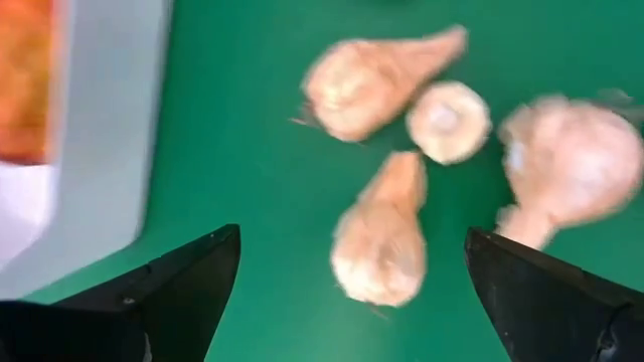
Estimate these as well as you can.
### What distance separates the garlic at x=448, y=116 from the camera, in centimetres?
12.8 cm, roughly.

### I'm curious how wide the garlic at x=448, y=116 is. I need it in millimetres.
29 mm or so.

